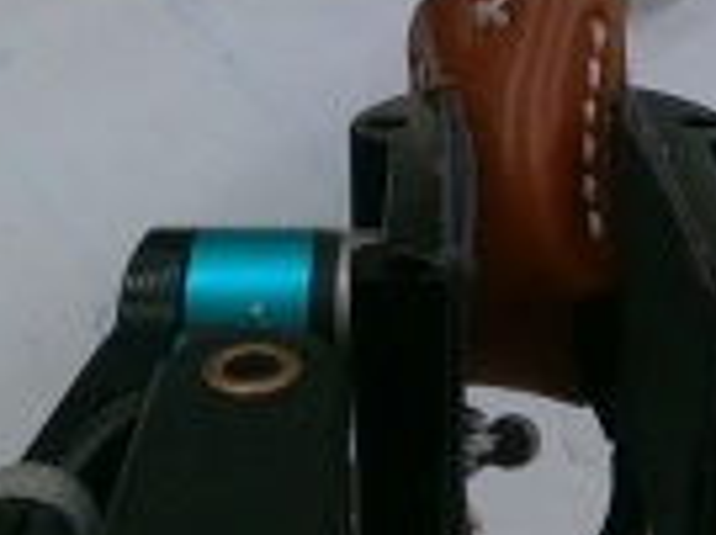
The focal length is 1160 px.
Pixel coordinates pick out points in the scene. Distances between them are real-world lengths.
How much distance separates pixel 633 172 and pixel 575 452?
0.524 ft

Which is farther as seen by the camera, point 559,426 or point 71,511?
point 559,426

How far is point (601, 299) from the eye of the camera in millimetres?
93

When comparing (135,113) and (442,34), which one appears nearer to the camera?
(442,34)

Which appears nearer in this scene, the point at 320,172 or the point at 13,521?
the point at 13,521

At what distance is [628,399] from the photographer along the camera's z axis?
0.092 metres

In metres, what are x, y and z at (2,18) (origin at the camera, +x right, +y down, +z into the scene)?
(-0.084, -0.060, 0.274)

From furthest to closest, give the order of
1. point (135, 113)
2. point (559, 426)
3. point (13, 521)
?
point (135, 113), point (559, 426), point (13, 521)

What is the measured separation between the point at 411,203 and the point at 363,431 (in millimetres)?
16

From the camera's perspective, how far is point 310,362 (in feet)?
0.242

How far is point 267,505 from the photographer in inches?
2.45

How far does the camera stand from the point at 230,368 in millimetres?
74

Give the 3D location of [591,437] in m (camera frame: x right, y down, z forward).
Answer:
(0.049, 0.035, 0.243)

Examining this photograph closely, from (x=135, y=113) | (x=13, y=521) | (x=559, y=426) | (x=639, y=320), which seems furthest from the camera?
(x=135, y=113)

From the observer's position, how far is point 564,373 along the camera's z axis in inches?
3.72

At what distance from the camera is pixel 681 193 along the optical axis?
84mm

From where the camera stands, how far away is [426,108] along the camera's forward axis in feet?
0.308

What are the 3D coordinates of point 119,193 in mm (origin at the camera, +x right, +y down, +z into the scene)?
(-53, -17, 260)

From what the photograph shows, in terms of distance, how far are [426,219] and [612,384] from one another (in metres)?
0.025

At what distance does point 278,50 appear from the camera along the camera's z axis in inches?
10.71

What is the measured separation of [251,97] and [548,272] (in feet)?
0.606

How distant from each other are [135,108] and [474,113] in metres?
0.187
